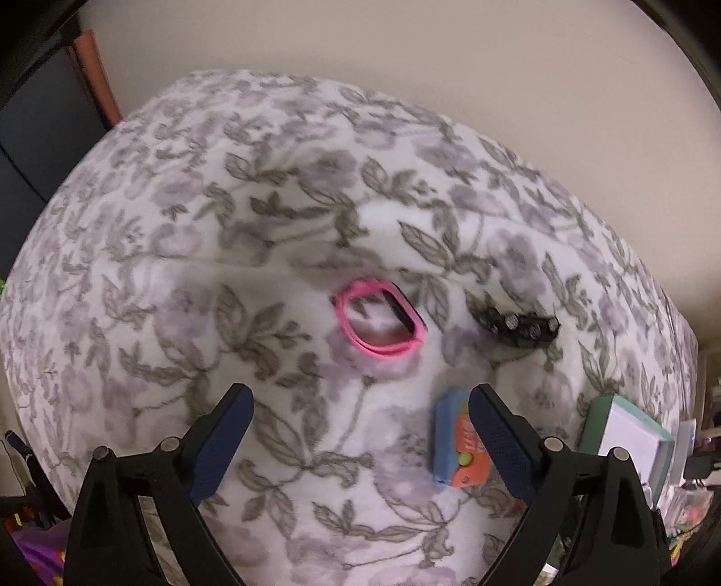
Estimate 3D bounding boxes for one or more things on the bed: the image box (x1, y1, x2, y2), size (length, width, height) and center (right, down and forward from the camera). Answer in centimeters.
- black hair clip: [471, 307, 561, 348], [7.4, 2.5, 3.2], [12.1, 2.9, 19.1] cm
- pink wristband: [334, 279, 427, 359], [6.3, 4.8, 1.7], [1.2, 1.9, 19.5] cm

